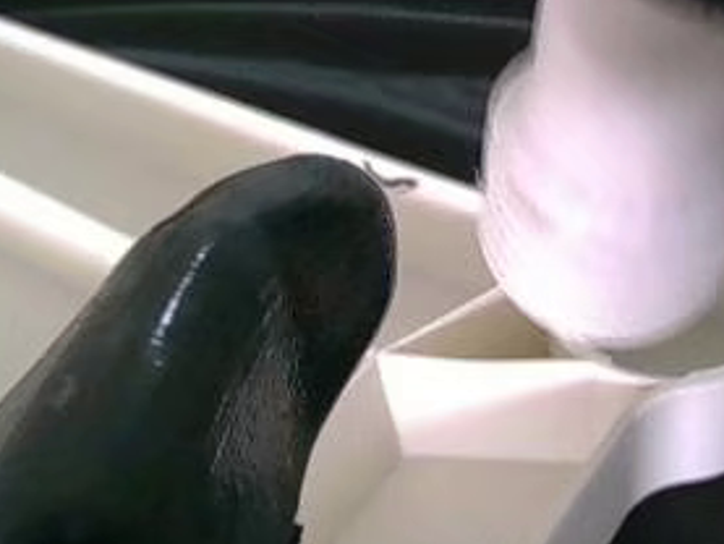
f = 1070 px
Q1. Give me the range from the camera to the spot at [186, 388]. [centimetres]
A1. The spot at [186, 388] appears at a camera distance of 6.9 cm.

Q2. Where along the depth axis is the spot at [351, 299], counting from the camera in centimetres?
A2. The spot at [351, 299] lies at roughly 9.5 cm from the camera.

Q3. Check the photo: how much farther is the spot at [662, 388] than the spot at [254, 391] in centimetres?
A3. The depth of the spot at [662, 388] minus the depth of the spot at [254, 391] comes out to 13.0 cm.

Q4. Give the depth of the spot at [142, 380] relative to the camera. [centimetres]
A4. The depth at the spot at [142, 380] is 6.8 cm.

